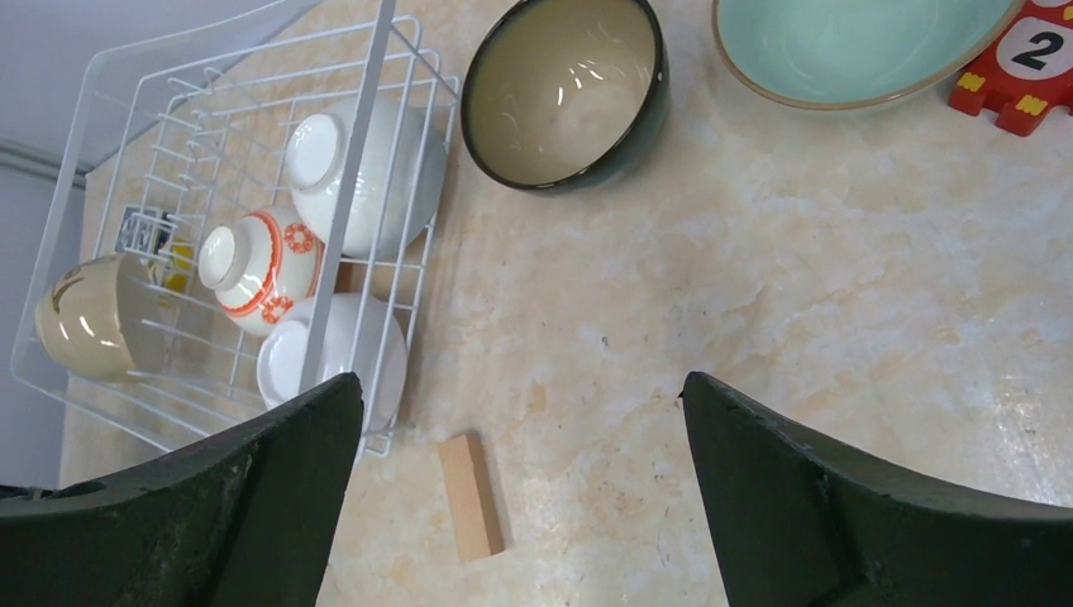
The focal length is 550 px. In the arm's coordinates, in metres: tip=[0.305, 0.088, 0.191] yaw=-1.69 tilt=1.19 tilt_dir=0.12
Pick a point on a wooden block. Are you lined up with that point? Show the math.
Wooden block: pixel (478, 534)
Going straight down, the gripper lands at: (696, 416)
Gap right in the picture ≈ -0.135 m
Gap up in the picture ≈ -0.068 m
Picture right, in the arm's axes = (cos(yaw), sin(yaw)) = (cos(-1.69), sin(-1.69)) = (-0.119, -0.993)
Picture up, in the arm's axes = (-sin(yaw), cos(yaw)) = (0.993, -0.119)
Move = gap right × picture right + gap up × picture up = -0.135 × (-0.119, -0.993) + (-0.068) × (0.993, -0.119) = (-0.051, 0.142) m
Target = tip + move = (0.305, 0.088) + (-0.051, 0.142) = (0.254, 0.230) m
Length of the move = √((-0.051)² + 0.142²) = 0.151 m
Lined up (within 0.02 m)? 0.151 ≥ 0.02, so no
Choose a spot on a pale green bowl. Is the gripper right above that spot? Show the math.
Pale green bowl: pixel (833, 56)
Going straight down, the gripper lands at: (696, 416)
Gap right in the picture ≈ 0.090 m
Gap up in the picture ≈ 0.172 m
Picture right, in the arm's axes = (cos(yaw), sin(yaw)) = (cos(-1.69), sin(-1.69)) = (-0.119, -0.993)
Picture up, in the arm's axes = (-sin(yaw), cos(yaw)) = (0.993, -0.119)
Move = gap right × picture right + gap up × picture up = 0.090 × (-0.119, -0.993) + 0.172 × (0.993, -0.119) = (0.160, -0.110) m
Target = tip + move = (0.305, 0.088) + (0.160, -0.110) = (0.465, -0.022) m
Length of the move = √(0.160² + (-0.110)²) = 0.194 m
Lined up (within 0.02 m)? 0.194 ≥ 0.02, so no
